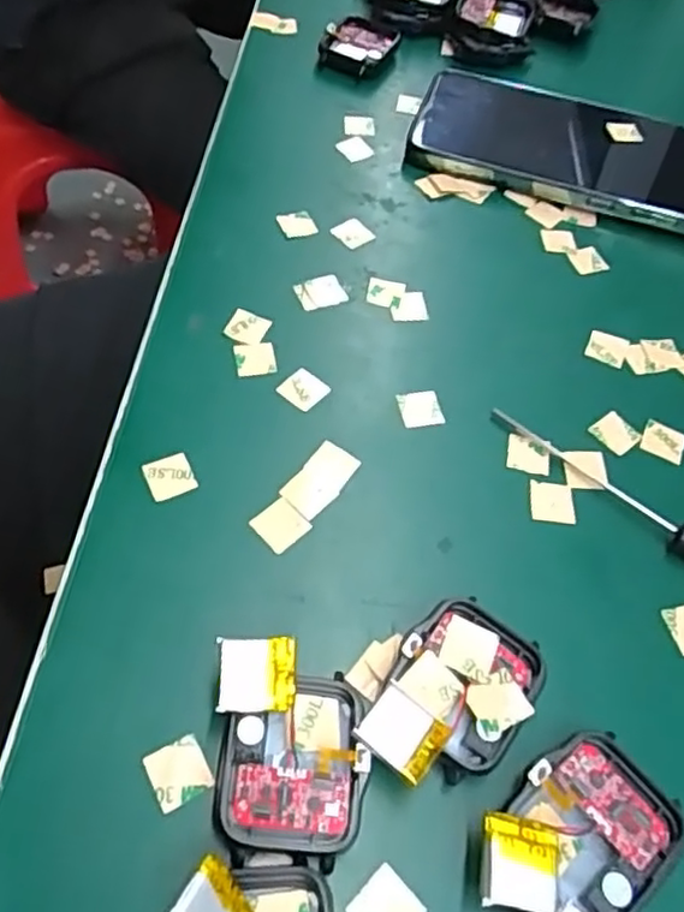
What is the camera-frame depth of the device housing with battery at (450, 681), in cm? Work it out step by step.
Opposite edges: (507, 626), (402, 777)
True size parallel to the image plane ≈ 5.2 cm
Size in pixels = √((507 - 402)² + (777 - 626)²) = 184 px
Focal length ≈ 770 px
Depth = focal length · true size / size in pixels = 770 · 5.2 / 184 = 21.8 cm
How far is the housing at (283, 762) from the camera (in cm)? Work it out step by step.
Opposite edges: (324, 678), (324, 872)
True size parallel to the image plane ≈ 5.3 cm
Size in pixels = 872 - 678 = 194 px
Depth = focal length · true size / size in pixels = 770 · 5.3 / 194 = 21.0 cm
